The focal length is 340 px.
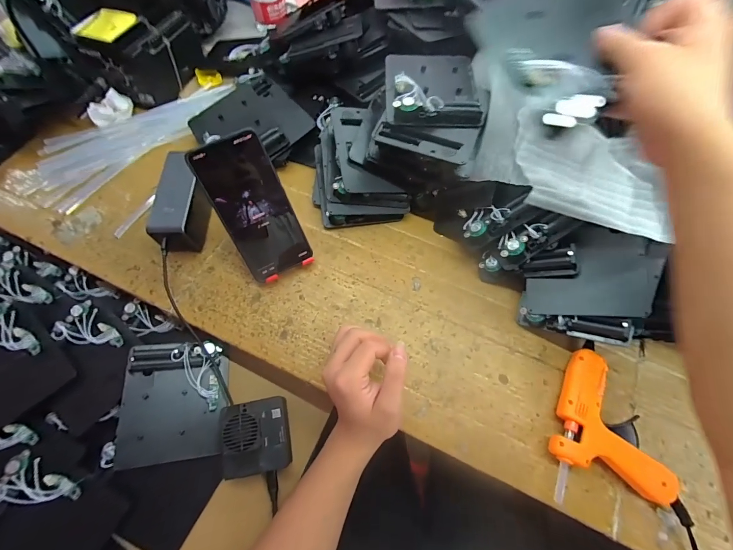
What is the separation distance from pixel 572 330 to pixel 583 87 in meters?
0.239

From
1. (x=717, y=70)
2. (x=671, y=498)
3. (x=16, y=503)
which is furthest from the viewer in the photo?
(x=16, y=503)

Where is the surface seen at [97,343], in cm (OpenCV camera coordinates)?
(-33.6, 8.5, 42.4)

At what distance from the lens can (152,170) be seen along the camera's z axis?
0.507 meters

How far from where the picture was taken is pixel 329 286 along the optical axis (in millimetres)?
435

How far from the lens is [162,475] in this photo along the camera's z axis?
0.389m

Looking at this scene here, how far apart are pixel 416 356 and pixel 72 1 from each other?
729 mm

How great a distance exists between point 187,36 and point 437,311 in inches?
24.06

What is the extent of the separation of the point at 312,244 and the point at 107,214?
0.306 meters

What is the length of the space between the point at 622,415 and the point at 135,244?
0.643 meters

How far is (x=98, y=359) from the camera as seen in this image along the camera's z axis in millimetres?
417

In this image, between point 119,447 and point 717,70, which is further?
point 119,447

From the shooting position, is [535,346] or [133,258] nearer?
[535,346]

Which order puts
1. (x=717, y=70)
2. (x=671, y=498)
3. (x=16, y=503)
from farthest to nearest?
(x=16, y=503)
(x=671, y=498)
(x=717, y=70)

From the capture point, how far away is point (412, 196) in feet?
1.473

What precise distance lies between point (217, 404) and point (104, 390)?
13.1 cm

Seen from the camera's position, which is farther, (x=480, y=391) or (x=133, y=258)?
(x=133, y=258)

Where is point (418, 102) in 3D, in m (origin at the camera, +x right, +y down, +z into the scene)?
(0.058, -0.193, 0.382)

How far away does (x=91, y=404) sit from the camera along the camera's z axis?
405 millimetres

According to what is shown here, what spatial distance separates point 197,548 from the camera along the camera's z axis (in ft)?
1.252

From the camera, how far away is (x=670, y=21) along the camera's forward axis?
10.03 inches

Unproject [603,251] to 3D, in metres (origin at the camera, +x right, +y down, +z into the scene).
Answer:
(0.262, -0.026, 0.376)

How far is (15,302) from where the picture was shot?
427 millimetres
